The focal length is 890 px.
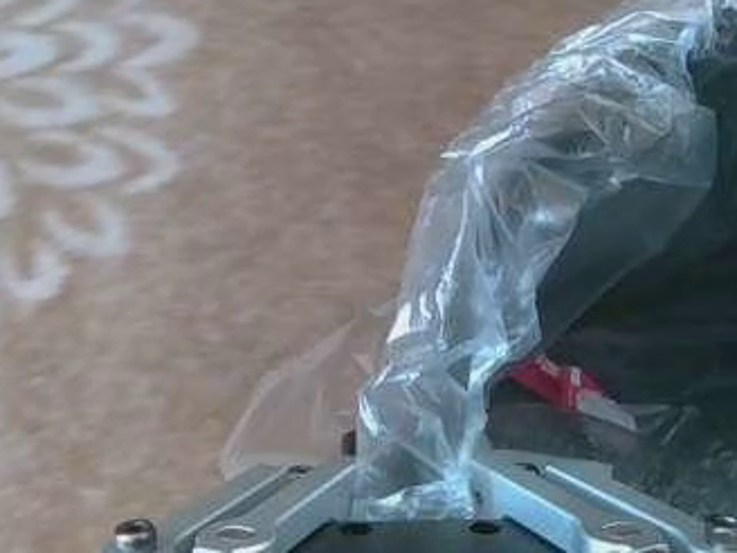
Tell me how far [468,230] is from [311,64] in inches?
17.58

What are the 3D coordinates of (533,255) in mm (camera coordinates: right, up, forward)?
(28, 4, 153)

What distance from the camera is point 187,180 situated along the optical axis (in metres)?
0.528

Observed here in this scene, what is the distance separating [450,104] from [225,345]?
0.215m

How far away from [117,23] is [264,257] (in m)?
0.191

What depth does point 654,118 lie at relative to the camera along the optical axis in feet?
0.558

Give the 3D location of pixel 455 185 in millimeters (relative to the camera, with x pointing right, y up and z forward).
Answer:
(15, 16, 152)

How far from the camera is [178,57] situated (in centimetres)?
56.2

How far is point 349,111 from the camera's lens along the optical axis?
561 mm

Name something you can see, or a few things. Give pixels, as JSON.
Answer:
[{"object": "red-tipped wrapper", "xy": [558, 390]}, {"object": "clear bag liner", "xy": [531, 255]}]

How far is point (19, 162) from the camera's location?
52.0cm

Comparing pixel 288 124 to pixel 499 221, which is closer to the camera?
pixel 499 221

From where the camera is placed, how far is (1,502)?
0.445 metres

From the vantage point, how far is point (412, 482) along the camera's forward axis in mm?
150

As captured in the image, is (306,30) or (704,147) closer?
(704,147)

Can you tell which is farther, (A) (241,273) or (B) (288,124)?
(B) (288,124)

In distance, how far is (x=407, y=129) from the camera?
22.10 inches

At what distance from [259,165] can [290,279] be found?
0.255 ft
